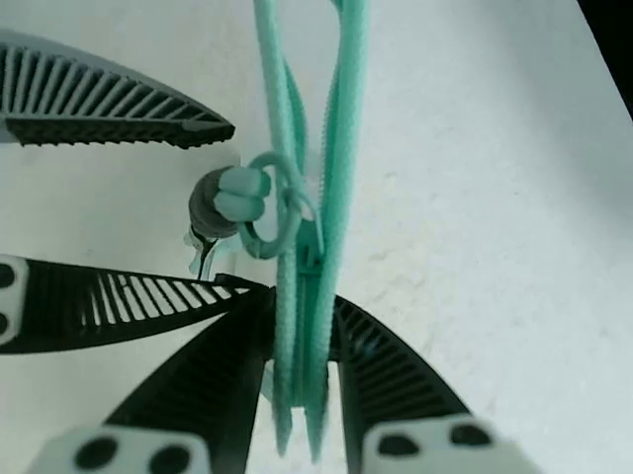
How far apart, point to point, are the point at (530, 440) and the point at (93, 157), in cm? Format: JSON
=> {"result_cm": 38.1}
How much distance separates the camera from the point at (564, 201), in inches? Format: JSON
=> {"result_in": 14.6}
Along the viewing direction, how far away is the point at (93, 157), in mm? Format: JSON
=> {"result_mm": 283}
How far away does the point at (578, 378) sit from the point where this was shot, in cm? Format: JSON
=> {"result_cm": 36.7}
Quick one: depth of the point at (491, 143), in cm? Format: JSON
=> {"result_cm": 35.8}
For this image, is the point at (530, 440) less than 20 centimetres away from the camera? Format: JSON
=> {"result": false}
